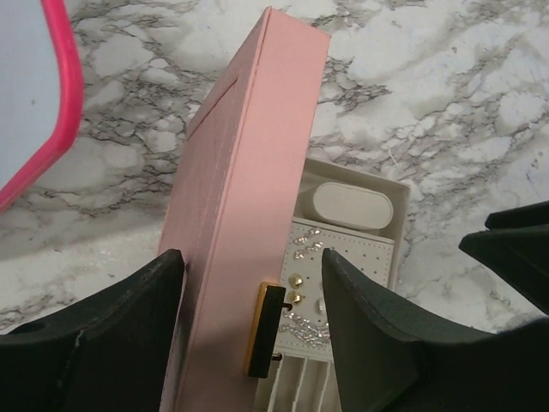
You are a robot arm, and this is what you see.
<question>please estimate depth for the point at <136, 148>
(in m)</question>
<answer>~0.364 m</answer>
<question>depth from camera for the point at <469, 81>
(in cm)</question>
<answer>~44.8 cm</answer>
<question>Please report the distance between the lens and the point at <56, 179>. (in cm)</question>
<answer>~34.7 cm</answer>
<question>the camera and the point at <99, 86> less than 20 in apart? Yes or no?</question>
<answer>yes</answer>
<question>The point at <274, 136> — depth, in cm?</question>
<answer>~13.0 cm</answer>
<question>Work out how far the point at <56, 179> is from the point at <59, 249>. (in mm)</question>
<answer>~66 mm</answer>
